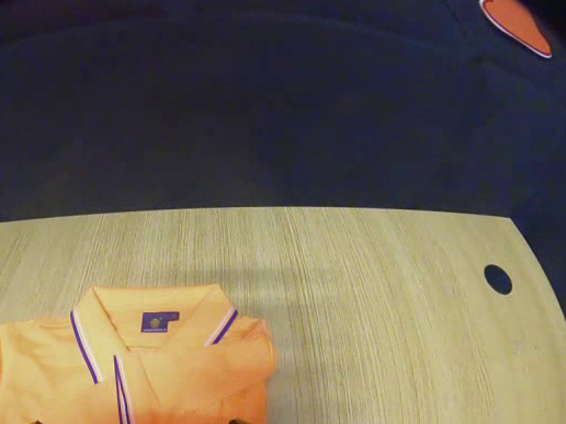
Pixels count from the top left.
<question>Locate the wooden table with one point.</question>
<answer>(411,363)</answer>
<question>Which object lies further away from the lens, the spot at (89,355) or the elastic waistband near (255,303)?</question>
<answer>I can't see the elastic waistband here.</answer>
<question>distance camera the spot at (169,351)</question>
<answer>29.5 centimeters</answer>
<question>How far is it from the spot at (71,339) over to the spot at (161,358)?</question>
<answer>10.5 centimeters</answer>
